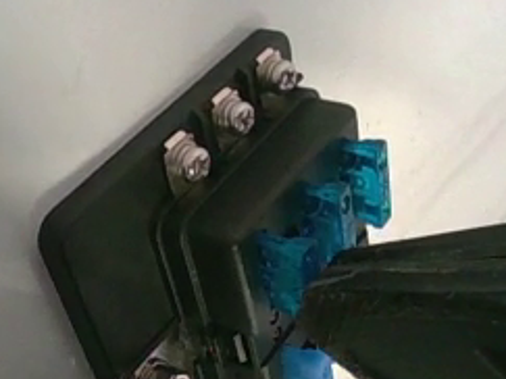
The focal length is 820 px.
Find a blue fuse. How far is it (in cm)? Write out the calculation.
Pixel: (363, 157)
Opposite edges: (362, 140), (370, 223)
Apparent size = √((370 - 362)² + (223 - 140)²) = 83 px
True size ≈ 1.7 cm
Distance = focal length × true size / apparent size = 820 × 1.7 / 83 = 16.8 cm
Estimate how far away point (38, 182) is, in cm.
12.2
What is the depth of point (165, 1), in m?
0.133
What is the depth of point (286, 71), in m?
0.152
